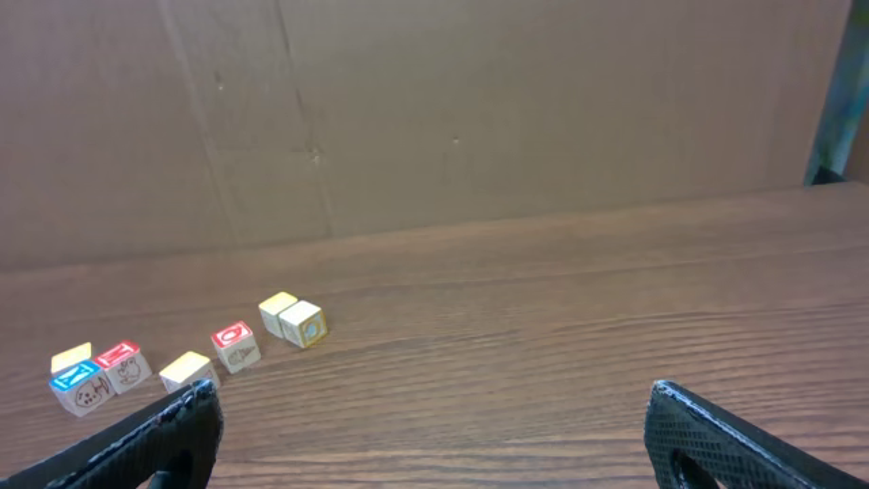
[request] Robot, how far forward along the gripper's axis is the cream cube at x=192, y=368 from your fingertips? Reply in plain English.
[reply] 8.4 inches along the approach axis.
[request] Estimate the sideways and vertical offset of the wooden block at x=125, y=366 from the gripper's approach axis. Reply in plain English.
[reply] The gripper should go 10.8 inches to the left and 7.5 inches down.
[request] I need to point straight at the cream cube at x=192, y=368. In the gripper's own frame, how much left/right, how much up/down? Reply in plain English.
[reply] To center the cream cube at x=192, y=368 on the tool axis, the gripper moves 7.9 inches to the left and 6.9 inches down.
